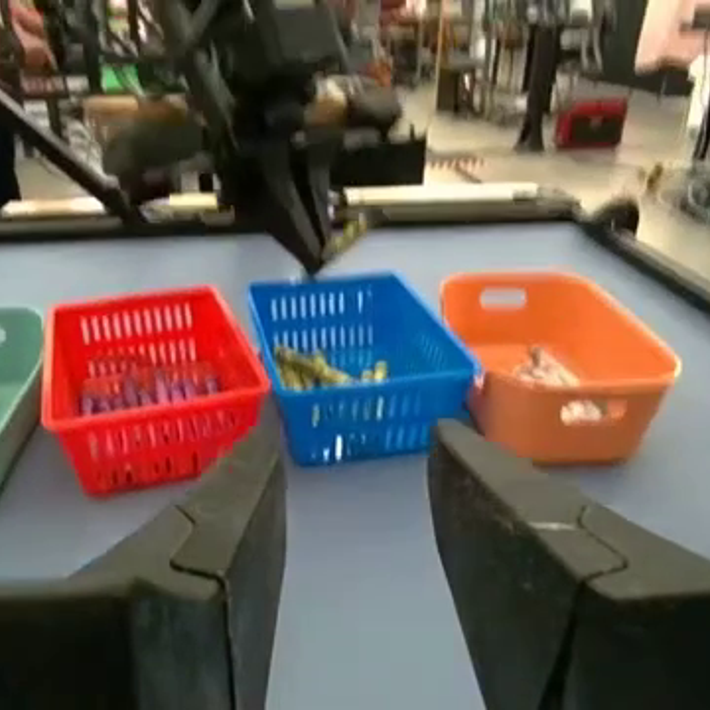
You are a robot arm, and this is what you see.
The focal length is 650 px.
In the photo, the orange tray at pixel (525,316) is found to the right of the gripper.
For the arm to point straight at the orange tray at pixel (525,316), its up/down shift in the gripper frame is 8.0 cm down.
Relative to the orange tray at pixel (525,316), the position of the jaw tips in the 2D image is lower.
